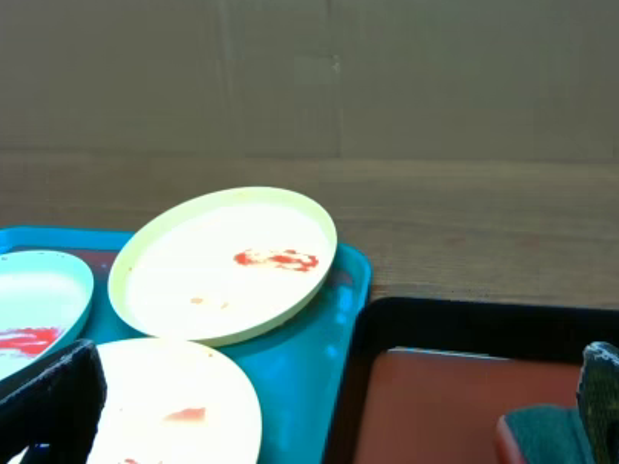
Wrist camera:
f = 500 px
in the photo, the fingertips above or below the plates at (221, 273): below
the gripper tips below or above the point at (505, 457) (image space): above
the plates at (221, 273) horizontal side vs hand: left
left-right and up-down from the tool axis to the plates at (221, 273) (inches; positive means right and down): (-4, 7)
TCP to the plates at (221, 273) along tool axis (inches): 11
